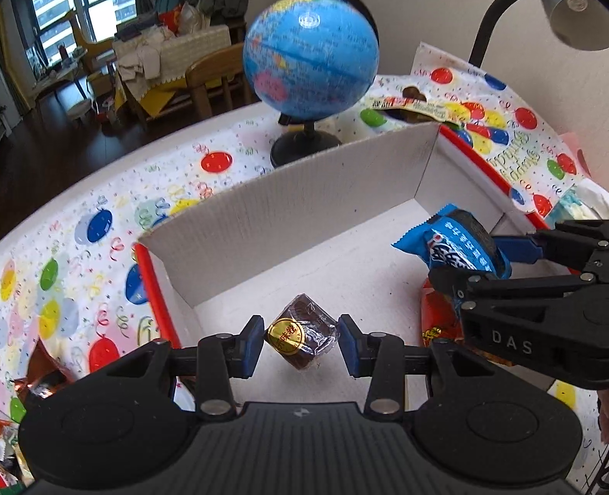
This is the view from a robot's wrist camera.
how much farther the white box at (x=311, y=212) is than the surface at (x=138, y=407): 0.191 metres
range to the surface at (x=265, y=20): 0.199 metres
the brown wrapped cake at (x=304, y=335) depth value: 0.138 metres
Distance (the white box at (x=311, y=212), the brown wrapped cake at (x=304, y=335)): 0.128 metres
